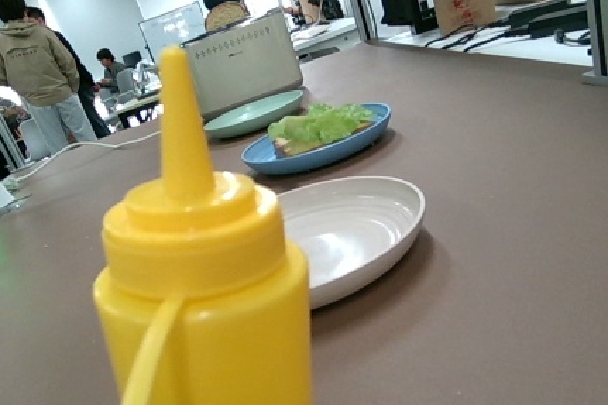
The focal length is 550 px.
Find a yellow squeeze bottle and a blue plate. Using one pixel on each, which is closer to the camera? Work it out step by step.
Yellow squeeze bottle: pixel (195, 242), depth ~ 9.6 cm
Blue plate: pixel (359, 140), depth ~ 61.8 cm
Comparison: 9.6 < 61.8
Closer: yellow squeeze bottle
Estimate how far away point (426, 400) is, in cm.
25.1
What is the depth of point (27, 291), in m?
0.591
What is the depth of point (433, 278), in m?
0.341
